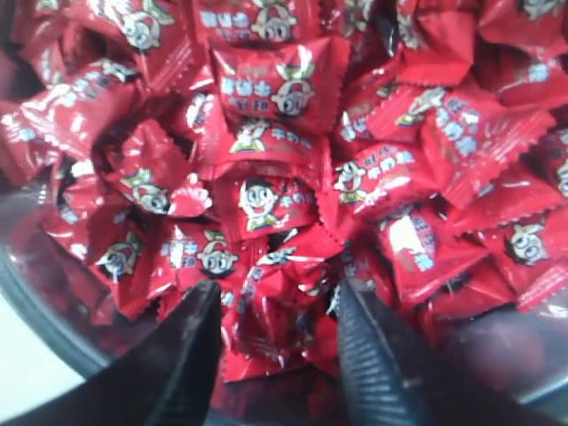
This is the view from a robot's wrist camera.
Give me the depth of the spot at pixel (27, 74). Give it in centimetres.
Approximately 15.6 cm.
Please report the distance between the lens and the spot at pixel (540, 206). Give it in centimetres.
About 11.5 cm from the camera.
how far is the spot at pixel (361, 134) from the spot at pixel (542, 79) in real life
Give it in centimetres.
It comes to 4.8 cm.
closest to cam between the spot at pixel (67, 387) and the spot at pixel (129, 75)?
That would be the spot at pixel (129, 75).
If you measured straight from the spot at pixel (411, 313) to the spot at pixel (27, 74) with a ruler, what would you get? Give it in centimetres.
I get 15.2 cm.
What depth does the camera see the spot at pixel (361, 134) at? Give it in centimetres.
I'd say 12.8 cm.
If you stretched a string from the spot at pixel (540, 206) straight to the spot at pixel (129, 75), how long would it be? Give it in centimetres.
Looks like 12.2 cm.
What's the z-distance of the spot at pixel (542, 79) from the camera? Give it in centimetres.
About 11.6 cm.
